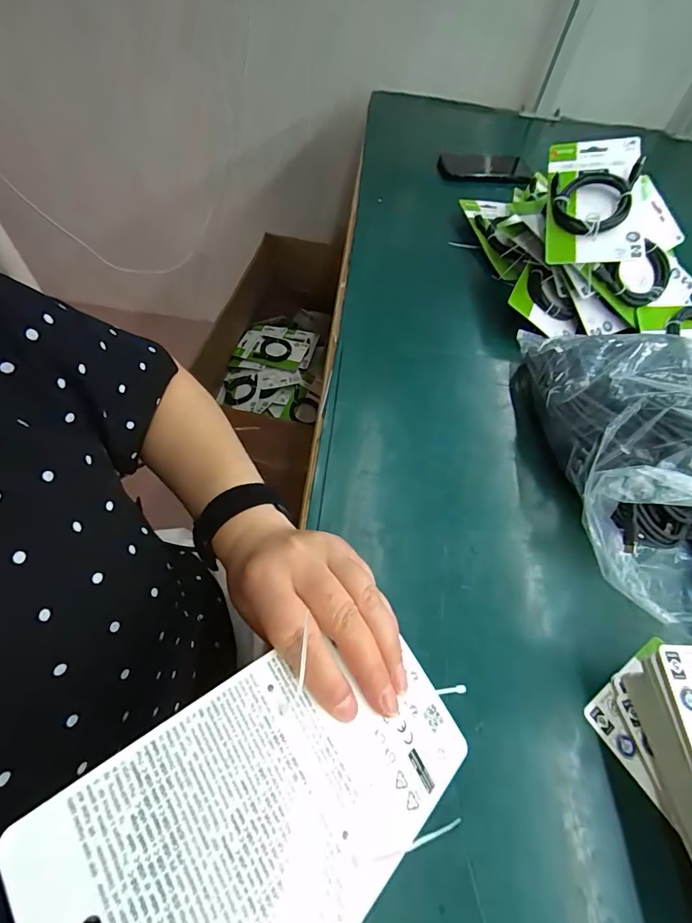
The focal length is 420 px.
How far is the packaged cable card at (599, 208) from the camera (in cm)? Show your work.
Edges: (594, 140), (594, 263)
Actual size ≈ 14.6 cm
Apparent size = 263 − 140 = 123 px
Depth = focal length × actual size ÷ apparent size = 420 × 14.6 ÷ 123 = 49.9 cm
